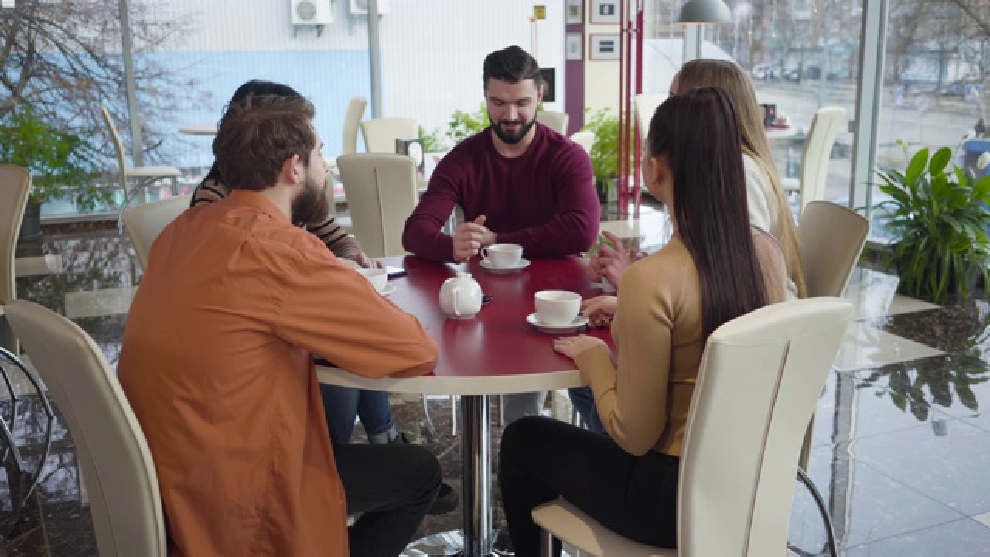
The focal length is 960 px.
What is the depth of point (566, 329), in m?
2.041
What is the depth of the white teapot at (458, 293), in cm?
213.3
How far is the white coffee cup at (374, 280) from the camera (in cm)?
236.9
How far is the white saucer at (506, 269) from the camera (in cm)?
266.0
